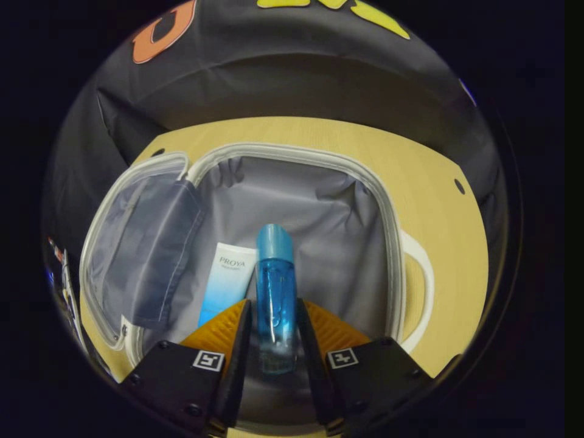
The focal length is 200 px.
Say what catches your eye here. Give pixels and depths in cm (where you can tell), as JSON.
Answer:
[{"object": "white-and-blue tube", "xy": [227, 283]}, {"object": "blue bottle", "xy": [275, 274], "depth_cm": 13.8}]

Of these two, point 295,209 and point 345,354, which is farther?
point 295,209

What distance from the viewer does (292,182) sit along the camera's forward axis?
24.7 centimetres

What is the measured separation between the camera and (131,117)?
33.1cm

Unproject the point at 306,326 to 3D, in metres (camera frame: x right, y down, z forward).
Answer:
(0.010, 0.070, 0.099)

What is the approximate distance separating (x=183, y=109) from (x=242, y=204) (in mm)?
415

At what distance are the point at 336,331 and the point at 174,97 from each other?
1.973 feet

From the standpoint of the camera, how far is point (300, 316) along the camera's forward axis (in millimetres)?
118

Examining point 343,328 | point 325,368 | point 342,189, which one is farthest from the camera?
point 342,189

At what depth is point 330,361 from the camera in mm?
61

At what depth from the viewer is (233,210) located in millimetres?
247

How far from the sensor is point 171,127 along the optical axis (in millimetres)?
432

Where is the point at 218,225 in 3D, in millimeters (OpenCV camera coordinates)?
(-90, 8, 236)

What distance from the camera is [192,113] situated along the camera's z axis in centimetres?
42.8

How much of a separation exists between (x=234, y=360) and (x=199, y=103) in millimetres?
593

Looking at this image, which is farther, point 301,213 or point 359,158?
point 359,158

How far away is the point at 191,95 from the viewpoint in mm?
378

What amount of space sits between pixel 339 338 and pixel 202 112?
1.983 feet
